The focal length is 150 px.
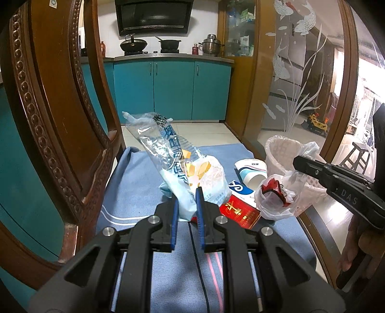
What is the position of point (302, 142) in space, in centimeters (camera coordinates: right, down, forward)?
(68.4, -7.1, 67.0)

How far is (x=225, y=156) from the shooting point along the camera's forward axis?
435mm

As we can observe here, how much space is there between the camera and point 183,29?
1372 mm

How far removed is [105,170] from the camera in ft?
0.837

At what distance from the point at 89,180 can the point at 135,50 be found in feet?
5.388

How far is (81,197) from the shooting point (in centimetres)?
16.5

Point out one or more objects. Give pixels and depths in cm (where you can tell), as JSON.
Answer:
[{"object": "red pack", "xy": [238, 212], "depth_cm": 25.3}, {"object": "clear snack bag", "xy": [178, 163]}]

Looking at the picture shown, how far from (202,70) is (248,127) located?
0.744 m

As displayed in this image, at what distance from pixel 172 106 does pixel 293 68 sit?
4.057 feet

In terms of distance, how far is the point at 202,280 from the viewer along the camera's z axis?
166mm

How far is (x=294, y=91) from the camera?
672 millimetres

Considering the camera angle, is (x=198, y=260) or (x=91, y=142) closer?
(x=198, y=260)

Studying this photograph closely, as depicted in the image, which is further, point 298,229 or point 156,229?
point 298,229

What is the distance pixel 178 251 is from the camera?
210 millimetres

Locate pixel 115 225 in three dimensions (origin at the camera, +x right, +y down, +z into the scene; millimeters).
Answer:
(-135, 134, 236)

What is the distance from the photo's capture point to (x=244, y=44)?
1145mm

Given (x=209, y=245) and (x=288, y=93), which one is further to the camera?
(x=288, y=93)

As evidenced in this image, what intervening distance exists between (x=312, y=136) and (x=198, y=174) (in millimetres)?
829
